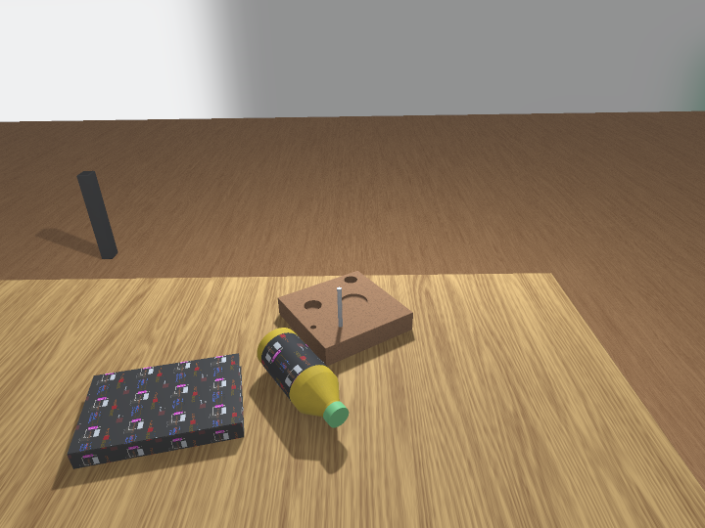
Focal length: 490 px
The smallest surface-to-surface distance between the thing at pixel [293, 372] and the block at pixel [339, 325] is 0.02 metres.
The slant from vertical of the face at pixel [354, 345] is 0 deg.
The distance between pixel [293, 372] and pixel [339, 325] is 0.14 metres.
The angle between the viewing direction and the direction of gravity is 61 deg.
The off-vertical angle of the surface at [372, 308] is 89 deg.
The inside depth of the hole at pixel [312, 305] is 0.01 metres.
